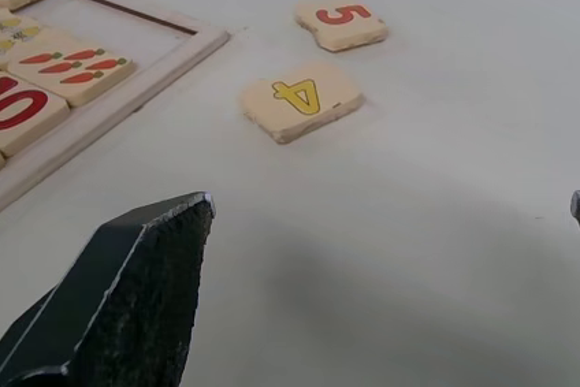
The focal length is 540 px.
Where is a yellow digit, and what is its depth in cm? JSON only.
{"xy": [307, 103], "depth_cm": 17.7}
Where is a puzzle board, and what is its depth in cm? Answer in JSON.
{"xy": [164, 41], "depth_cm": 20.6}
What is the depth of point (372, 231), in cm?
14.3
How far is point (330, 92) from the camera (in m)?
0.181
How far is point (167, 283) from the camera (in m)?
0.079
